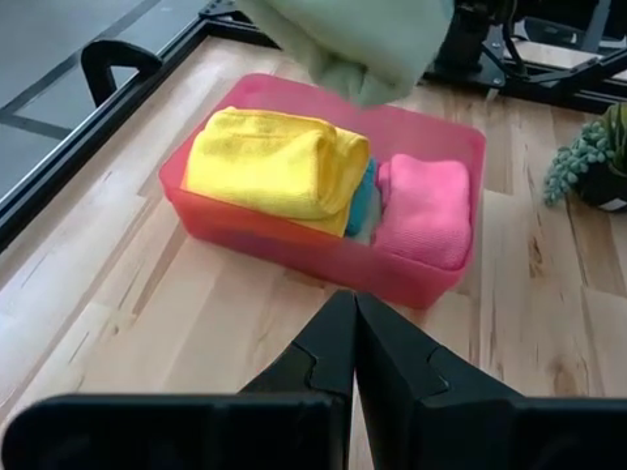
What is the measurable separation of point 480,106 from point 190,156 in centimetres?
38.9

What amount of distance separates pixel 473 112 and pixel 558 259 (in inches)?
9.16

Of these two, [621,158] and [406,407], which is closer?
[406,407]

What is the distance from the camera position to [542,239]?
0.41 m

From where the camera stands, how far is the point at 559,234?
41.2cm

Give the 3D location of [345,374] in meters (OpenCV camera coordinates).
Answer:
(0.005, 0.021, 0.064)

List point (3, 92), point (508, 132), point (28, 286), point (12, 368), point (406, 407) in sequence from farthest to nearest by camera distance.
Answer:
point (3, 92) → point (508, 132) → point (28, 286) → point (12, 368) → point (406, 407)

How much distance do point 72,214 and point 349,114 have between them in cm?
28.4

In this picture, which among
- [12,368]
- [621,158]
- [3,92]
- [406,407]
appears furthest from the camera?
[3,92]

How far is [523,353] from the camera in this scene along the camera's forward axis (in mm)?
329

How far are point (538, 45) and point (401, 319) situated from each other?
27.02 inches

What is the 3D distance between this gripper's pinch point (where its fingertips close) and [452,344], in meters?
0.25

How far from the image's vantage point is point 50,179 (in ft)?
1.31

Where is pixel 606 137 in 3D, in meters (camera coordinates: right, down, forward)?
(0.283, -0.094, 0.400)

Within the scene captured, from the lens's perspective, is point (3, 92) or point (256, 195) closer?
point (256, 195)

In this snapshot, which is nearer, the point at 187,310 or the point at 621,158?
the point at 187,310

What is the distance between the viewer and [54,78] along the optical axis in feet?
6.65

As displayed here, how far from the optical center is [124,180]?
1.394ft

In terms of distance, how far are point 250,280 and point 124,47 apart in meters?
0.34

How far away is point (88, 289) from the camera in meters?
0.34

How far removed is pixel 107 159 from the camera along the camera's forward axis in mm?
443

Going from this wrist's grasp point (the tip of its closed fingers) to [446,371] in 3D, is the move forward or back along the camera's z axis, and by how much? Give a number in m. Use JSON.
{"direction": "back", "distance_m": 0.046}

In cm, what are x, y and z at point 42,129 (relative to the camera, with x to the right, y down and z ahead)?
(-113.5, -44.0, 178.4)

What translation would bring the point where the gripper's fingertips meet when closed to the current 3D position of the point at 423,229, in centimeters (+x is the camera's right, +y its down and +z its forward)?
(7.3, -2.5, 21.6)

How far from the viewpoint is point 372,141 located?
0.44m

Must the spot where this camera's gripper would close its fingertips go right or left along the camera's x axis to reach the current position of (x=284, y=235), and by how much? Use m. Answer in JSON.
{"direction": "left", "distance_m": 0.035}

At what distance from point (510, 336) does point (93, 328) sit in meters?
0.33
